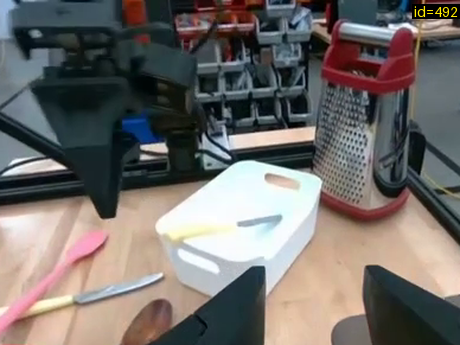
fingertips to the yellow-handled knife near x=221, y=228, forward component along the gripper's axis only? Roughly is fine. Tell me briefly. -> Looks like 34 centimetres.
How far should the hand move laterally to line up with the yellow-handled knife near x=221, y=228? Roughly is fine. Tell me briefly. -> Probably 8 centimetres to the left.
